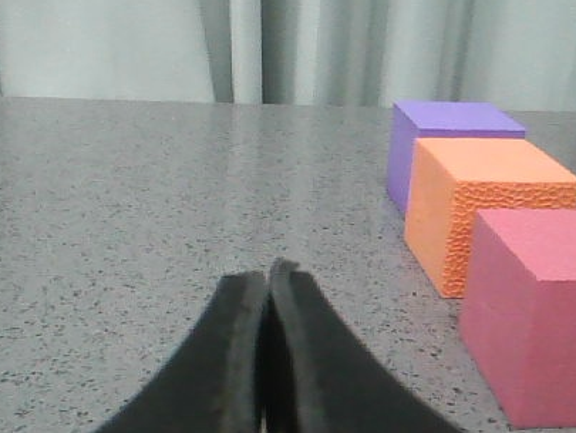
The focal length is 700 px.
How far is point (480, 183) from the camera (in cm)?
31.0
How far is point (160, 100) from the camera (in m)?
0.651
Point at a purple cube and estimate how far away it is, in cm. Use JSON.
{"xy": [416, 117], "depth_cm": 40.6}
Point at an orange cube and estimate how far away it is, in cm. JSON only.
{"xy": [464, 174], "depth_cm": 31.6}
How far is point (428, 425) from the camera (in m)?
0.070
